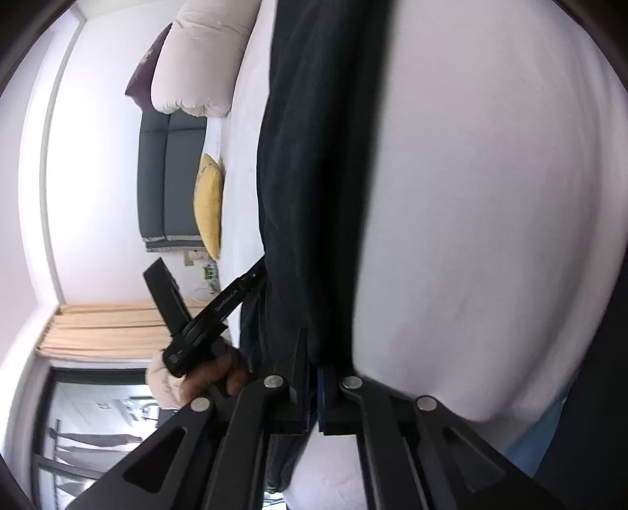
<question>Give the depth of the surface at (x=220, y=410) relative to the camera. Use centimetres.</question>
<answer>I'd estimate 6.1 cm.</answer>
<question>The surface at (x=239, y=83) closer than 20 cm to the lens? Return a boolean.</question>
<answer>false</answer>
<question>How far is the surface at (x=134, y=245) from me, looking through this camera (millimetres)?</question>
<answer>1693 mm from the camera.</answer>
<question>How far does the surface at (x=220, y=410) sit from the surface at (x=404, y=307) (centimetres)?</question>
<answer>roughly 7.0 cm</answer>
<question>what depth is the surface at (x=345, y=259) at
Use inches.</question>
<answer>3.9 in.</answer>
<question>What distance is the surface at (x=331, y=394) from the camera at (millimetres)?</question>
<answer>Estimated at 76 mm.</answer>
